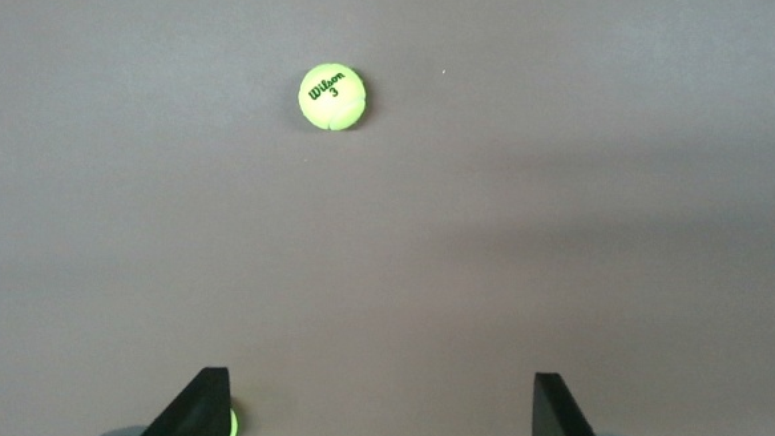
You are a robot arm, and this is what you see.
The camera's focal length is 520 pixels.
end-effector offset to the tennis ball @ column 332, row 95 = 0.071 meters to the left, 0.142 meters up, 0.360 meters forward
